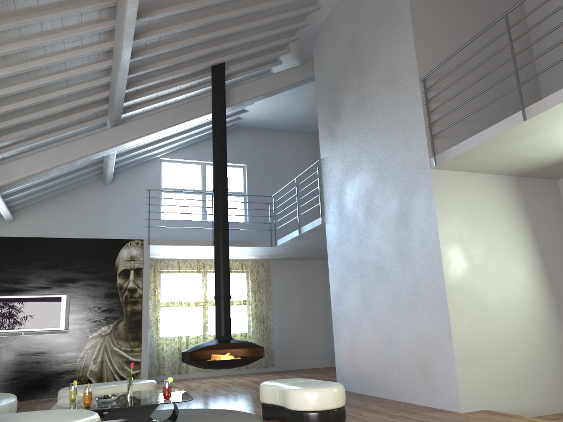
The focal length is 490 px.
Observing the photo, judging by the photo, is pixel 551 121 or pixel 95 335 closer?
pixel 551 121

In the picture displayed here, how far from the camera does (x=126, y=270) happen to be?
865 centimetres

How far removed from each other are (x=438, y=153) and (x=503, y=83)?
155cm

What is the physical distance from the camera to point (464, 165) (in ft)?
17.2

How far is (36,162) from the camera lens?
7.03 meters

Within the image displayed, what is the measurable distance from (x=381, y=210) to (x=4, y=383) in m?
6.36

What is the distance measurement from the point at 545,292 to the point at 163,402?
4258 mm

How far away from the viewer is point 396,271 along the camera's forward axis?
5831 millimetres

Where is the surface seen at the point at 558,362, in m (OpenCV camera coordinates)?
(3.02, 1.65, 5.31)

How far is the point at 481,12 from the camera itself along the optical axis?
6261mm

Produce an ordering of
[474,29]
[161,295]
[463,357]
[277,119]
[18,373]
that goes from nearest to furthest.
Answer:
1. [463,357]
2. [474,29]
3. [18,373]
4. [277,119]
5. [161,295]

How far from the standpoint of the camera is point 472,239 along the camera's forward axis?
5.29 m

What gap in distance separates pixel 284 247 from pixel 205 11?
500 centimetres

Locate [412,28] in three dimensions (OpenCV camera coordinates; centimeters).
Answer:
(154, -215, 574)

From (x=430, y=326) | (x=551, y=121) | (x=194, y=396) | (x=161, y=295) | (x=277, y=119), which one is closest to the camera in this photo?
(x=551, y=121)

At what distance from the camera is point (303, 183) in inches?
484

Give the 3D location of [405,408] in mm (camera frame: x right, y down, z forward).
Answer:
(1309, 2087, 5148)

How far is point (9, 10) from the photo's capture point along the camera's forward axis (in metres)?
4.51

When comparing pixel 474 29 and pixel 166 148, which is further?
pixel 166 148

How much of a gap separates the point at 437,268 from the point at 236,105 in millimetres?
4863

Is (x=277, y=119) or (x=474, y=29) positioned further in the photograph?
(x=277, y=119)

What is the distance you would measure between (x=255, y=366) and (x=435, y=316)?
12.1m

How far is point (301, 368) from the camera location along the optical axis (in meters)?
11.1
